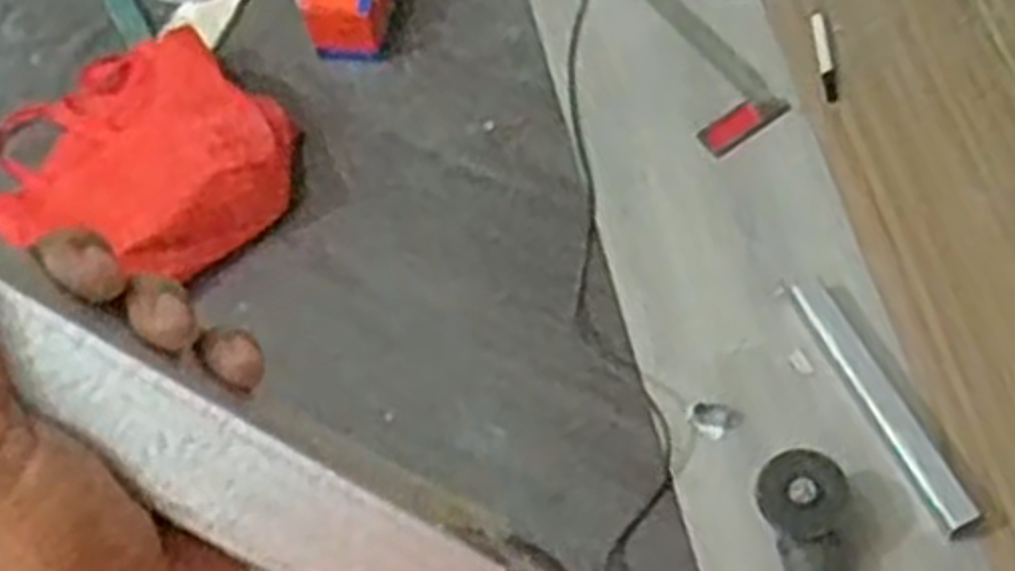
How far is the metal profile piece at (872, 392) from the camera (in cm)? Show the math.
Edges: (801, 280), (969, 532)
Physical size ≈ 34.9 cm
Apparent size = √((969 − 801)² + (532 − 280)²) = 303 px
Focal length ≈ 1390 px
Distance = focal length × physical size ÷ apparent size = 1390 × 34.9 ÷ 303 = 160.1 cm
